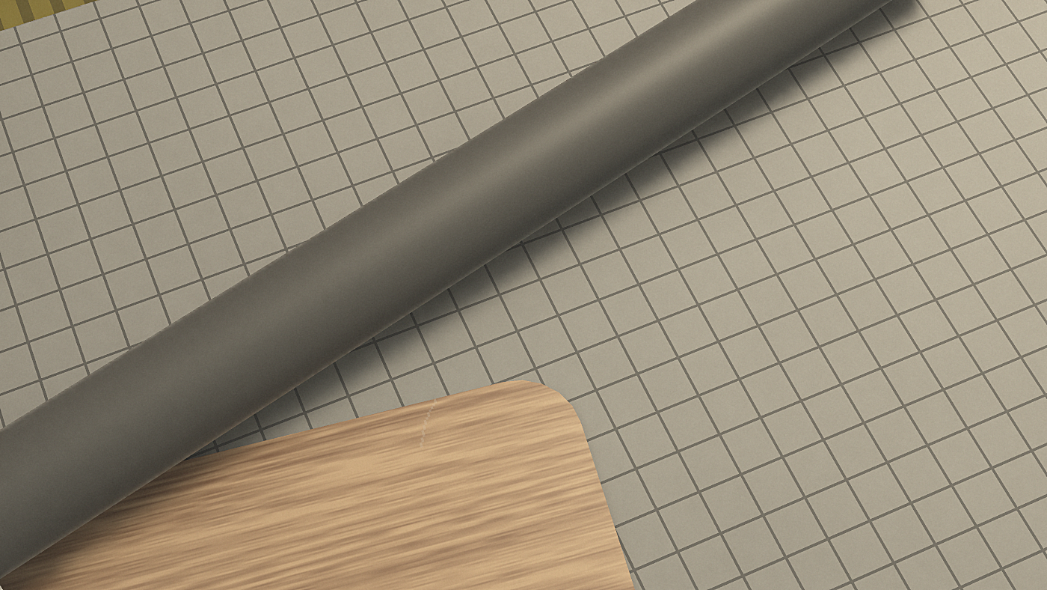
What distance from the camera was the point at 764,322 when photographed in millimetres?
349

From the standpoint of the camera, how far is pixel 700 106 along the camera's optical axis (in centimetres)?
35.5

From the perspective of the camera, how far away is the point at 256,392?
1.048ft

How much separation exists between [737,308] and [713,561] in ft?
0.195

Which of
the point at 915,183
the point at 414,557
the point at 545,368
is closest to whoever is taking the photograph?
the point at 414,557

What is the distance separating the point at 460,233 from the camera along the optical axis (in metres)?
0.332

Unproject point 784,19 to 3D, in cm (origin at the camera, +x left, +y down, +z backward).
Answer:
(-6.0, -6.3, -35.9)

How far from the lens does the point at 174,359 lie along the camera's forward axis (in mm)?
313

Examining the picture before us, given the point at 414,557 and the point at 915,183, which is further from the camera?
the point at 915,183

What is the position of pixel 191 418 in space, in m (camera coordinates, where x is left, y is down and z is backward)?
(0.066, 0.025, -0.313)

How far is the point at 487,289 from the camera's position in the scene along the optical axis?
1.154ft

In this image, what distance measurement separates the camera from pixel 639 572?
0.321 m

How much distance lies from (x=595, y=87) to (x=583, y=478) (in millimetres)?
86

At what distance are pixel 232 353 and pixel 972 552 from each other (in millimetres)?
158

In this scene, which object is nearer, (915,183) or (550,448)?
(550,448)

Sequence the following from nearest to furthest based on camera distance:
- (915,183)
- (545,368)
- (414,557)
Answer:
1. (414,557)
2. (545,368)
3. (915,183)

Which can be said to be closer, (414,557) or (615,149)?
(414,557)

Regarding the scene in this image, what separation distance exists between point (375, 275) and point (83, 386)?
0.205 feet

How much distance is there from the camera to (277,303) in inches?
12.57

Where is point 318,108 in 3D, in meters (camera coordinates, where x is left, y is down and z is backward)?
(0.049, -0.045, -0.374)

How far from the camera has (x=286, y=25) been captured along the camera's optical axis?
15.20 inches

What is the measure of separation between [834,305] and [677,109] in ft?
0.184

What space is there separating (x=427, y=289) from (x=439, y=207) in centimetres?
1.8
